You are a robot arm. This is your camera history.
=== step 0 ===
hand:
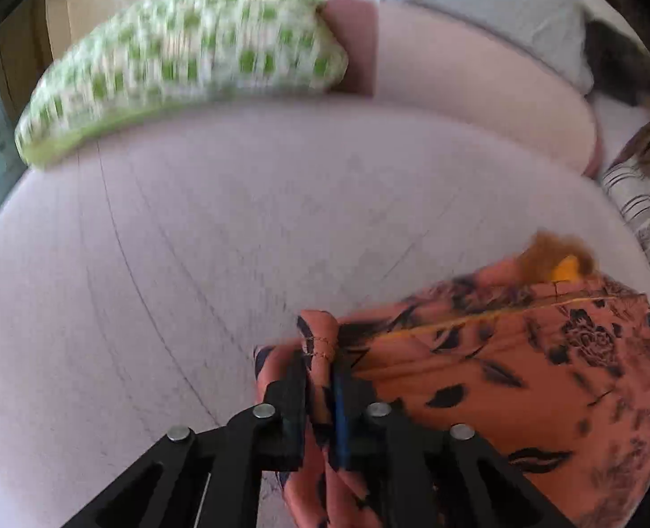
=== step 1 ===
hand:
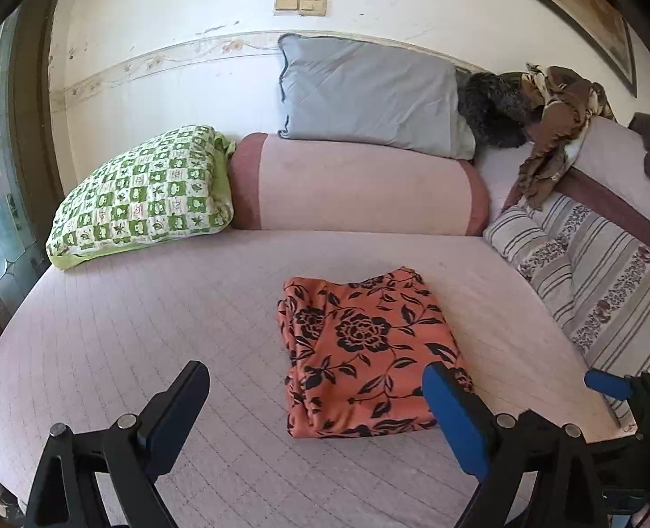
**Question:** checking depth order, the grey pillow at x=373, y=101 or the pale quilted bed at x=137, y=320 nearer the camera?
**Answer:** Between the grey pillow at x=373, y=101 and the pale quilted bed at x=137, y=320, the lens is nearest to the pale quilted bed.

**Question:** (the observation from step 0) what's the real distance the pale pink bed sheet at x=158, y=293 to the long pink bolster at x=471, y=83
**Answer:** The vector from the pale pink bed sheet at x=158, y=293 to the long pink bolster at x=471, y=83 has a length of 55.1 cm.

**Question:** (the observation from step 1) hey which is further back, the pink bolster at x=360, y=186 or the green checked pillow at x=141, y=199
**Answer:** For the pink bolster at x=360, y=186 versus the green checked pillow at x=141, y=199, the deeper object is the pink bolster.

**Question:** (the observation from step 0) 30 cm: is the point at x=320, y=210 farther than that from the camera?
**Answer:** No.

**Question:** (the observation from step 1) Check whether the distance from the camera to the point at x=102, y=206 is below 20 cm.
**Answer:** No.

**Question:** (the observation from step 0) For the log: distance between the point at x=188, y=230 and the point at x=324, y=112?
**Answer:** Measured in 3D, the distance from the point at x=188, y=230 to the point at x=324, y=112 is 25.5 cm.

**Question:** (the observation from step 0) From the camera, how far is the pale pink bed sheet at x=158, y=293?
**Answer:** The depth at the pale pink bed sheet at x=158, y=293 is 15.7 cm.

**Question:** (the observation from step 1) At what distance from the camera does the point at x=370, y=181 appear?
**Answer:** The distance between the lens and the point at x=370, y=181 is 69.4 cm.

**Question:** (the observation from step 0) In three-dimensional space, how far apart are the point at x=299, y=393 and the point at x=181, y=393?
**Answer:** Measured in 3D, the distance from the point at x=299, y=393 to the point at x=181, y=393 is 8.5 cm.

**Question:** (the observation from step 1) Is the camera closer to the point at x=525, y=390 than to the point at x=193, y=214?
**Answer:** Yes.

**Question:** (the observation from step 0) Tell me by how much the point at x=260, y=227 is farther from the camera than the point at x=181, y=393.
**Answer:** The camera's distance to the point at x=260, y=227 is greater than its distance to the point at x=181, y=393 by 7.7 cm.

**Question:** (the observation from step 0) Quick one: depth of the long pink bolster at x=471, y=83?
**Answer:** The long pink bolster at x=471, y=83 has a depth from the camera of 36.5 cm.

